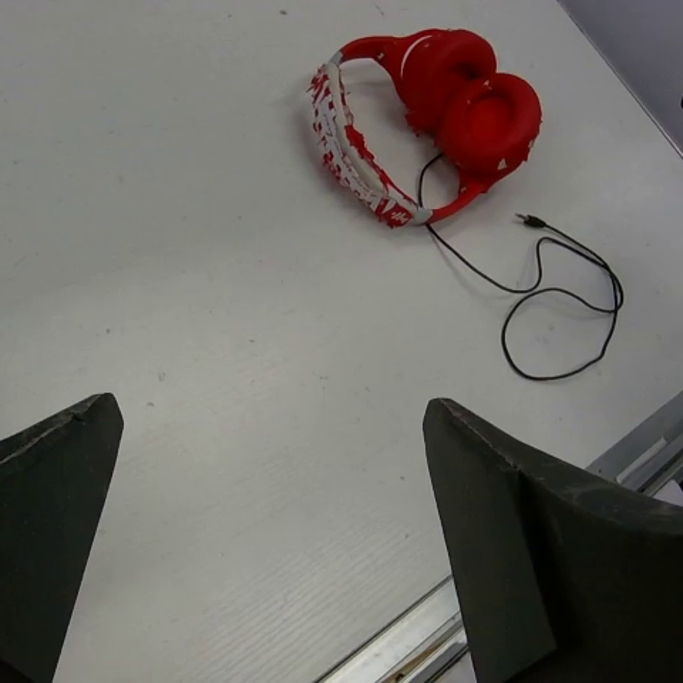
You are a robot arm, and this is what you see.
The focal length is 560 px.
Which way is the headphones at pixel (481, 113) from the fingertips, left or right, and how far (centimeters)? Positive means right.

+16.8

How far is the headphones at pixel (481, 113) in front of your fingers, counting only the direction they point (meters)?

0.377

